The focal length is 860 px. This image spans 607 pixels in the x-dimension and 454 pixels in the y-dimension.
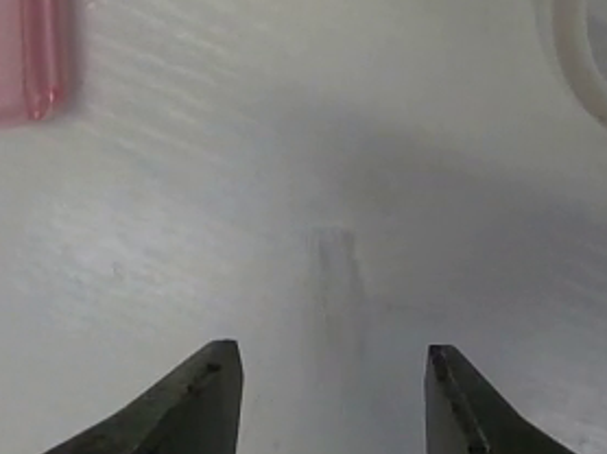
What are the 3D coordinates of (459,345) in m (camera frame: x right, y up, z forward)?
(0.034, -0.025, 0.181)

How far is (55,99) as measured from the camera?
16.6cm

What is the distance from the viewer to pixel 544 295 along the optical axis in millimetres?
176

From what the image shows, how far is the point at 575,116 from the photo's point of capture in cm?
16.3

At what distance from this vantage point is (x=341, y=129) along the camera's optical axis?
0.17 metres

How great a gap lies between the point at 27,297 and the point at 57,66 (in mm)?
53

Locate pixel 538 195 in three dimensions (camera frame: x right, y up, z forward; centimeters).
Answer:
(4.7, 0.6, 16.9)

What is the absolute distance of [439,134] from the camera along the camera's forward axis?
0.17m

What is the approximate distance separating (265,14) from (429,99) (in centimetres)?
3.5

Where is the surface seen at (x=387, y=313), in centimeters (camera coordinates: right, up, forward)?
(1.8, -1.8, 18.0)

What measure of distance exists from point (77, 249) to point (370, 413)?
0.237ft

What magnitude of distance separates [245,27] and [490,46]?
1.82 inches

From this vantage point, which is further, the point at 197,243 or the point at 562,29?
the point at 197,243

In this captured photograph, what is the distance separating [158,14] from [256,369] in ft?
0.25

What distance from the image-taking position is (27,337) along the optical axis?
0.19 meters

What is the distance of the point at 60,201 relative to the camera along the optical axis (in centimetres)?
18.0

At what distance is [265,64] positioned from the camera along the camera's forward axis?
0.545ft

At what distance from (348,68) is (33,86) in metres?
0.06

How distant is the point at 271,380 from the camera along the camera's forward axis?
7.44 inches

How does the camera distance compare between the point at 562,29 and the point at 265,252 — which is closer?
the point at 562,29

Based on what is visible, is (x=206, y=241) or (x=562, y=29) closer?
(x=562, y=29)
